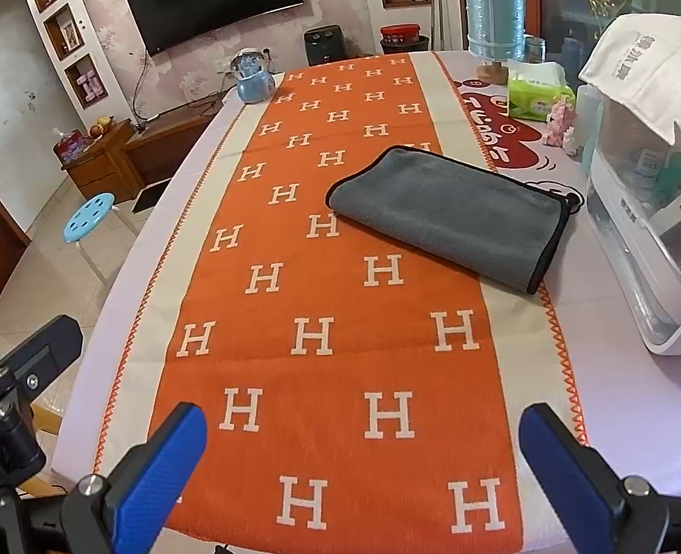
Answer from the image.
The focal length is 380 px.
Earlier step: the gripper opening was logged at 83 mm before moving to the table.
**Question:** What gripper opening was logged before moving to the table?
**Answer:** 83 mm

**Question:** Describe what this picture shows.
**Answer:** A gripper with blue pads reaches over a long table covered by an orange and cream cloth patterned with the letter H, with a folded grey towel lying on it and household items around the edges.

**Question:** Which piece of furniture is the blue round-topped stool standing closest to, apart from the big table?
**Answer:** The wooden cabinet by the wall

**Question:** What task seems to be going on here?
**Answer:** Handling or folding a cloth on a table

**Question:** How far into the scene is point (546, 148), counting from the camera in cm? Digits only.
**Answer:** 54.2

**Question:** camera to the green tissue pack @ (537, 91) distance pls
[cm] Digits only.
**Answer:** 56.4

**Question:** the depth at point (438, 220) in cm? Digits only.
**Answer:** 44.7

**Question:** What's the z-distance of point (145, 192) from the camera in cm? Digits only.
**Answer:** 235.4

